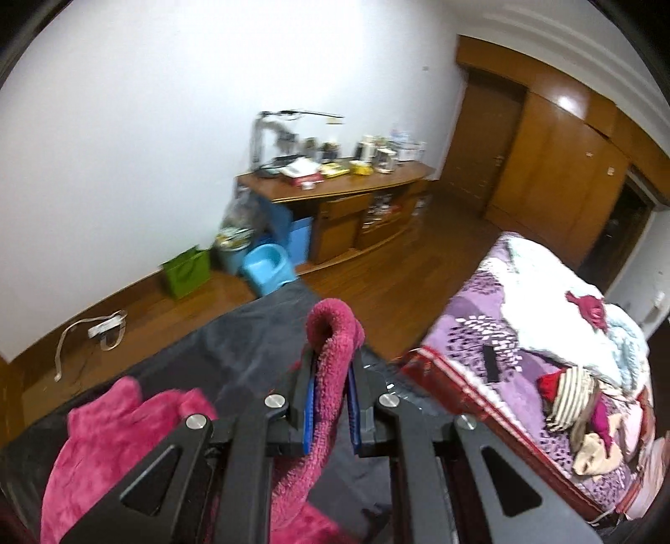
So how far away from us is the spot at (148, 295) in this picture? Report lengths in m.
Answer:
1.421 m
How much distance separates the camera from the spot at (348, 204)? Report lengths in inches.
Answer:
62.1 in
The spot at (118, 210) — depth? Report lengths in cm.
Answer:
99.9 cm
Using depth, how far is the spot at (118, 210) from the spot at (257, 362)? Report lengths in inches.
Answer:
49.0 in
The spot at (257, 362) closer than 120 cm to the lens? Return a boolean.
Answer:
True
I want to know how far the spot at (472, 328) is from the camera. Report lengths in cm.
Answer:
94.9 cm
